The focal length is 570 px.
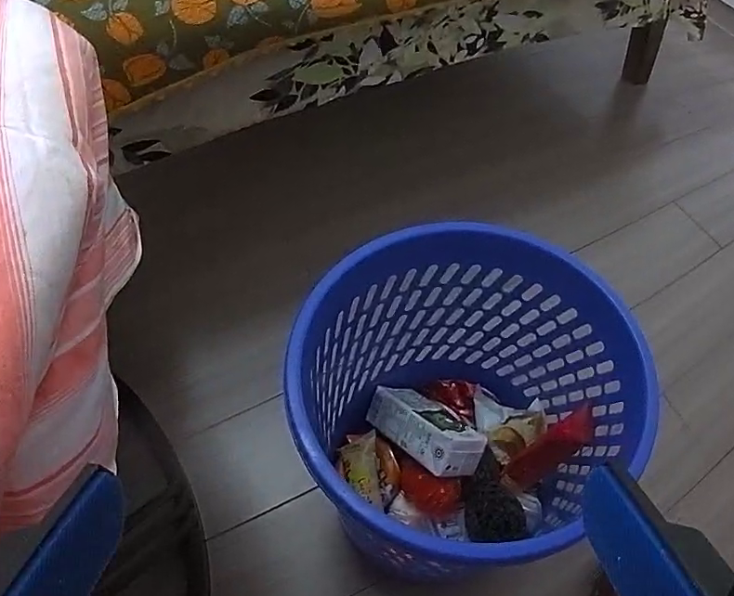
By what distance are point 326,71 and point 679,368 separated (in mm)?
591

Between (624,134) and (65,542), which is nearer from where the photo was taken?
(65,542)

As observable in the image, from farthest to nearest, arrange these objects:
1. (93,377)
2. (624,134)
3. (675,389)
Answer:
(624,134) → (675,389) → (93,377)

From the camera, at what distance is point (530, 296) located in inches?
18.24

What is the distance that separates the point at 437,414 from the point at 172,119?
434 mm

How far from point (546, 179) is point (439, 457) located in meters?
0.556

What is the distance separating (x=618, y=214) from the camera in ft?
2.720

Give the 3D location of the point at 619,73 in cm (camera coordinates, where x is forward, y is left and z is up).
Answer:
(110.1, -55.8, 49.8)

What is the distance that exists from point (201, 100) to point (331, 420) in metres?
0.384

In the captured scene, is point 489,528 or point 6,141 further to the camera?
point 489,528

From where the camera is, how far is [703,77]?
1.146m

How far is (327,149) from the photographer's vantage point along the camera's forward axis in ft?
2.942

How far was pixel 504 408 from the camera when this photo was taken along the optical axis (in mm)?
543

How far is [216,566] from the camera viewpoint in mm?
528

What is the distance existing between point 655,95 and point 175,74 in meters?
1.016

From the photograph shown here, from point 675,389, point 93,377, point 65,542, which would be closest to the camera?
point 65,542

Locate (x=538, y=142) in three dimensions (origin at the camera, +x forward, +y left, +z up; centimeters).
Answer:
(92.6, -29.5, 26.9)

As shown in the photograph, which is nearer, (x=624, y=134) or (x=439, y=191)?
(x=439, y=191)

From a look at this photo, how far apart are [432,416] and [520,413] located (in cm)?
8.3

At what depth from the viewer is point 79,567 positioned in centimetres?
8.6

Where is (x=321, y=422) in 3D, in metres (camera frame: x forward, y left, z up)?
(0.463, 0.038, -0.103)

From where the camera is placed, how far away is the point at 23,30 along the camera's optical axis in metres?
0.229

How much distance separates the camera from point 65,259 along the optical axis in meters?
0.149
